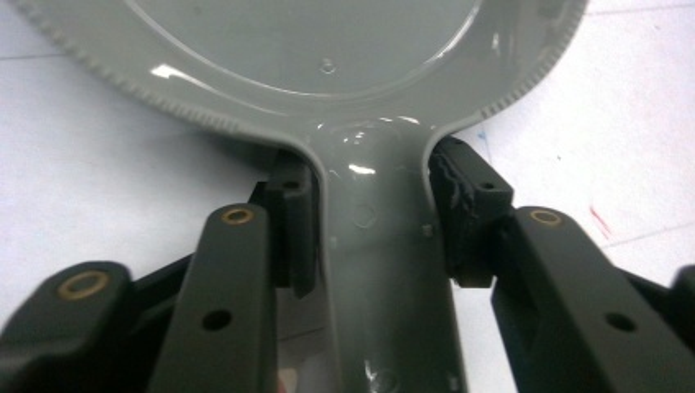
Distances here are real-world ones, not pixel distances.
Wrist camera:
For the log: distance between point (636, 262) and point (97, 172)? 0.187 metres
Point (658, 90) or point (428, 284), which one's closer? point (428, 284)
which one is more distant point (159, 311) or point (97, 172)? point (97, 172)
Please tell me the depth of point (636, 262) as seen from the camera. 0.135 metres
